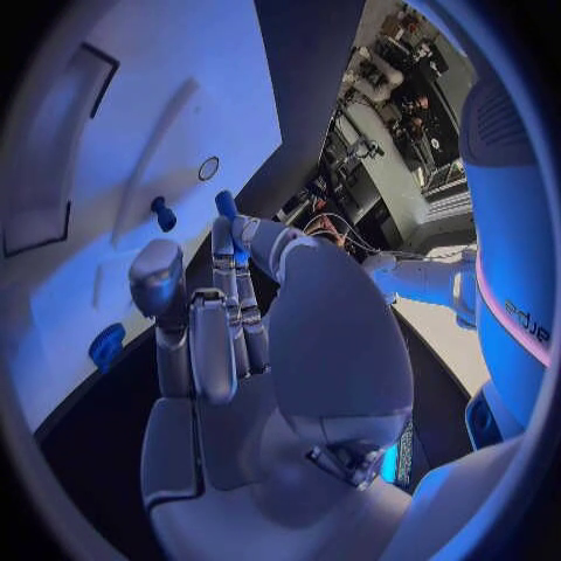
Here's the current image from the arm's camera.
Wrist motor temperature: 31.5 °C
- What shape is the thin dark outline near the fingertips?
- It is a circle.
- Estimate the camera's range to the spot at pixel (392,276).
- In camera coordinates, the spot at pixel (392,276) has a depth of 377 millimetres.
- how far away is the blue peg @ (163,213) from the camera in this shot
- The blue peg @ (163,213) has a depth from the camera of 95 millimetres.
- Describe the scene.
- A wide, round view shows a grey robot hand reaching toward a pale surface lit in blue. Small blue objects and dark markings are on the surface, and part of a robot body is on the right. Equipment and clutter fill the background.
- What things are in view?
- Robot hand, robot body, white surface, small blue objects, background clutter
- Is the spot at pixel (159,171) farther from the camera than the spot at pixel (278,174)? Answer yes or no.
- No
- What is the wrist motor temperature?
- The wrist motor temperature is 31.5 °C.
